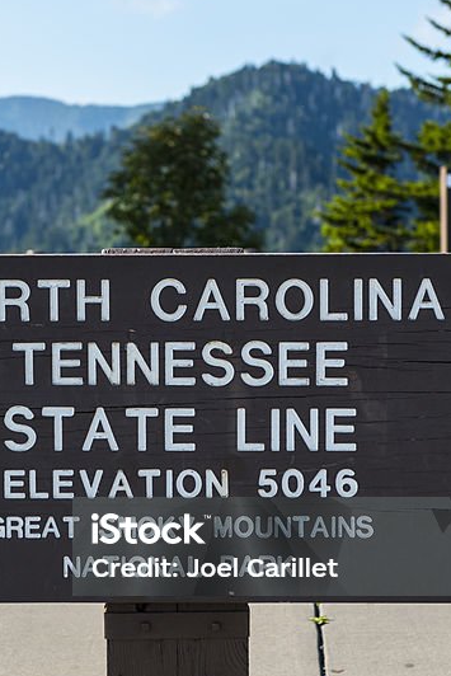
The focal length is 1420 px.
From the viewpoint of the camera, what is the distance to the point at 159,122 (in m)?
60.3

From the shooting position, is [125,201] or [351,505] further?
[125,201]

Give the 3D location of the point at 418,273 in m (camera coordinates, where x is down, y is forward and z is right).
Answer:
(-0.14, 3.08, 0.41)

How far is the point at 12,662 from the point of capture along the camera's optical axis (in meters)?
4.41

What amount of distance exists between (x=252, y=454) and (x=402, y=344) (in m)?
0.40

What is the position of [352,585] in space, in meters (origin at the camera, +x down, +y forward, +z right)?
(0.53, 3.05, 0.27)

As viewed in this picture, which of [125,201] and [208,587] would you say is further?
[125,201]

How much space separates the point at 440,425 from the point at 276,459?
361 mm

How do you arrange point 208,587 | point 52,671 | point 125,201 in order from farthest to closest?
point 125,201 > point 52,671 > point 208,587

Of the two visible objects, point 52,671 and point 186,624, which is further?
point 52,671

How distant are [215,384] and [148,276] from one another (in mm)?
272

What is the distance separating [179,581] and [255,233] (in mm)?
55659

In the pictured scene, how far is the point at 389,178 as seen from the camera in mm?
62060

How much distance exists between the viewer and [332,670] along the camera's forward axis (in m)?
4.41

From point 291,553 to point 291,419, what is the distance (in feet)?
0.93

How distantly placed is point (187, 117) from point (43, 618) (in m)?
54.3

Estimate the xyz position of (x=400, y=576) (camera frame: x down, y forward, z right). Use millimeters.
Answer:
(508, 3060, 373)

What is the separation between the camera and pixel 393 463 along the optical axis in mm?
3062

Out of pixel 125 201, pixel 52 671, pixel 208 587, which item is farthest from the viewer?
pixel 125 201

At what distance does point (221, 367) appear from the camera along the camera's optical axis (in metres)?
3.04

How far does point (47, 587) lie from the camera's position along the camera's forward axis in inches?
119

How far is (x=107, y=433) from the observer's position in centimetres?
304

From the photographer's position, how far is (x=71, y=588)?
3027mm
